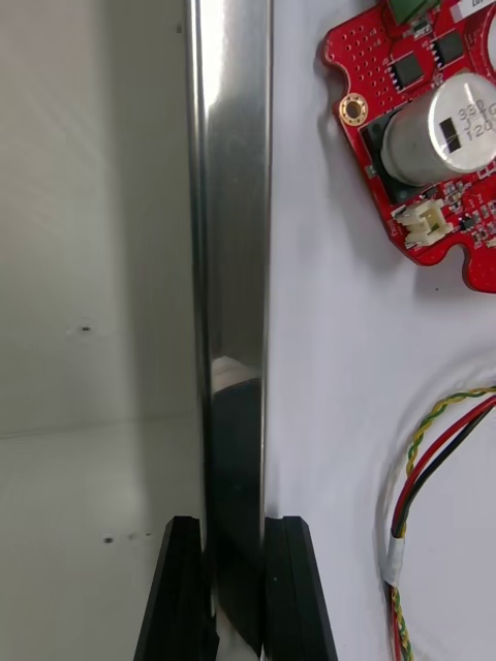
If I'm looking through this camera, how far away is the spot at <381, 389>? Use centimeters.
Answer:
11.9 centimeters
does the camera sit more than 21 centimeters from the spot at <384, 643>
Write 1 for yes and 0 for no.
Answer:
0
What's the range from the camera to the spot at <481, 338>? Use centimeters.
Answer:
12.0 centimeters
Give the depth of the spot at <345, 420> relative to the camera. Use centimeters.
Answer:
11.9 centimeters
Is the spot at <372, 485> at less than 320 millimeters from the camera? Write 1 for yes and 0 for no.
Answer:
1
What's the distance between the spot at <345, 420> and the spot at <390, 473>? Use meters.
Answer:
0.027 meters
